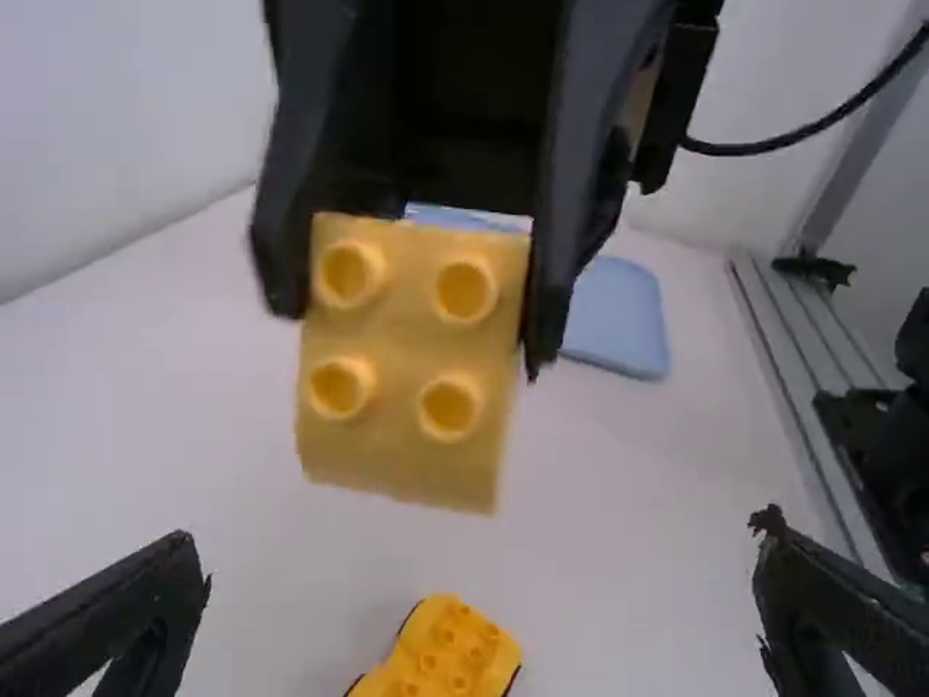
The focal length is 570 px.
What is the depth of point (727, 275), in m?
0.863
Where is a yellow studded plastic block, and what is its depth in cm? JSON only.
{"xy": [408, 381], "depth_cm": 7.6}
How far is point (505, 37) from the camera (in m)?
0.122
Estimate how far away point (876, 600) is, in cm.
6.8
